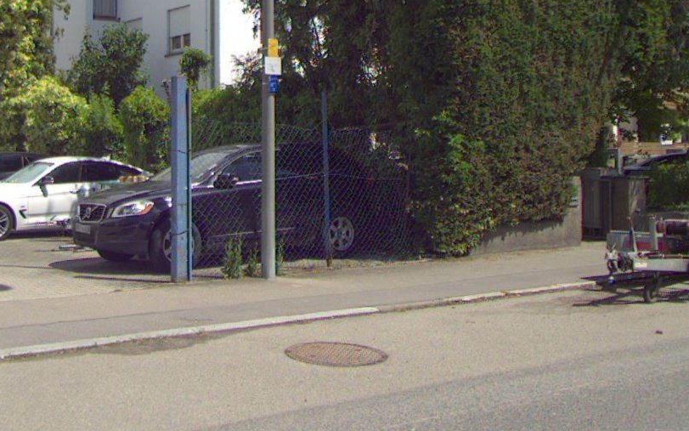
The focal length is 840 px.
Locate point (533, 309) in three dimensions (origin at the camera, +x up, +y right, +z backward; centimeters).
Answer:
(-83, 172, -863)

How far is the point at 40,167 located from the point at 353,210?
6240 millimetres

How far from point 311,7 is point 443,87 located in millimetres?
3046

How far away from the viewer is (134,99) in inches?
734

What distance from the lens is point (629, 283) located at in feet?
34.9

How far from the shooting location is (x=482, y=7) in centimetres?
1197

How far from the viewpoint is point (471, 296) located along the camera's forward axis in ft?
31.3

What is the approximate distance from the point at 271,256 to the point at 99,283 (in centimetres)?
224

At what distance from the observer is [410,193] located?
1231cm

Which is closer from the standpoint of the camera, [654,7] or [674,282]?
[674,282]

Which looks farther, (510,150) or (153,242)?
(510,150)

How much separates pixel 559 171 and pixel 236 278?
6508mm

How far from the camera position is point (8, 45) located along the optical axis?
24045mm

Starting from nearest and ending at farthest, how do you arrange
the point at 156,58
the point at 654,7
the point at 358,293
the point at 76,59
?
the point at 358,293 < the point at 654,7 < the point at 76,59 < the point at 156,58

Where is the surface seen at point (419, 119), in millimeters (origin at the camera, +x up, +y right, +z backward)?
(1315, 1015, -12282)

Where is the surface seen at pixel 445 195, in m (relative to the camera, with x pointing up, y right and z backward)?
(0.29, 1.37, -12.47)

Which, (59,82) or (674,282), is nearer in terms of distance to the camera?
(674,282)

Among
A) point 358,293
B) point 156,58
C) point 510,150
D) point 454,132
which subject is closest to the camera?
point 358,293

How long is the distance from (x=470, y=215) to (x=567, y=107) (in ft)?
7.69

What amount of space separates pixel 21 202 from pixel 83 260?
4.56m

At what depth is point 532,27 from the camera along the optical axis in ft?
41.5

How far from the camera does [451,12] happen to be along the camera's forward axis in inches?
464

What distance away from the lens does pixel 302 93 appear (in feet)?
46.6
